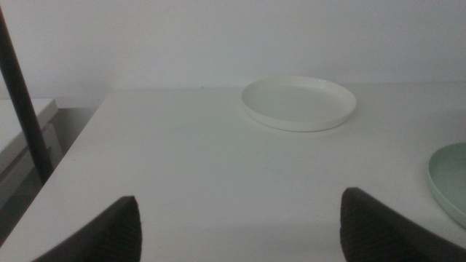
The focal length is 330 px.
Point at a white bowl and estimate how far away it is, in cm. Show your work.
Position in the image: (298, 103)
Opposite edges: (243, 104), (356, 104)
Apparent size = 356 - 243 = 113 px
Physical size: about 18.0 cm
Depth = focal length * physical size / apparent size = 330 * 18.0 / 113 = 52.6 cm
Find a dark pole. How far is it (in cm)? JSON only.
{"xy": [21, 94], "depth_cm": 39.8}
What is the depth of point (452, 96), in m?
0.59
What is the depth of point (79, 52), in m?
0.60
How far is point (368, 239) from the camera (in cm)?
9.8
